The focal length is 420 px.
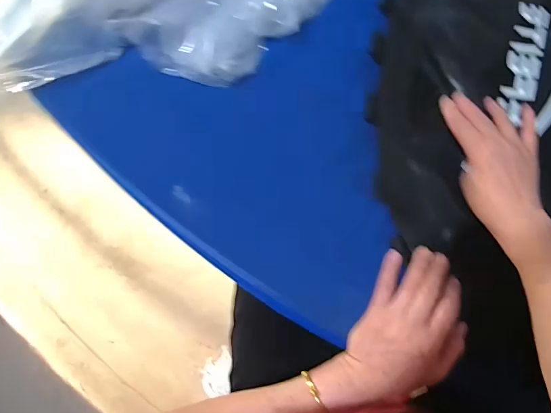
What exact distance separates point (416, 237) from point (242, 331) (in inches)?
11.20

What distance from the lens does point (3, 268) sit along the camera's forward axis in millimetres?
1222

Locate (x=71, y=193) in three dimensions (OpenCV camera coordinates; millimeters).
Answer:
(-677, -12, 1264)

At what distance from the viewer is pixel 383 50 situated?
473mm

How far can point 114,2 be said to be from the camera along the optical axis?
430 mm

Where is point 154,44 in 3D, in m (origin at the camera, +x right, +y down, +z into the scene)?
(-0.153, -0.187, 0.463)

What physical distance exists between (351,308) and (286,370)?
14.7 centimetres

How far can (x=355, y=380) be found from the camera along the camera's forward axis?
1.278 ft

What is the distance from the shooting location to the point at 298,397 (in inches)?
15.54

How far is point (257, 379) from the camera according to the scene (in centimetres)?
55.8

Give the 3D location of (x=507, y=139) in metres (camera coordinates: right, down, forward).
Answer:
(0.248, -0.066, 0.395)

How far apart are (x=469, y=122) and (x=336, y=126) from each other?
149mm

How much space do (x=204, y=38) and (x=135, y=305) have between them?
3.033ft

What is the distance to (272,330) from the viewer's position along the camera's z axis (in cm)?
54.8

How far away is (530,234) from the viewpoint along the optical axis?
0.34 metres

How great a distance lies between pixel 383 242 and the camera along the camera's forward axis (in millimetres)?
442
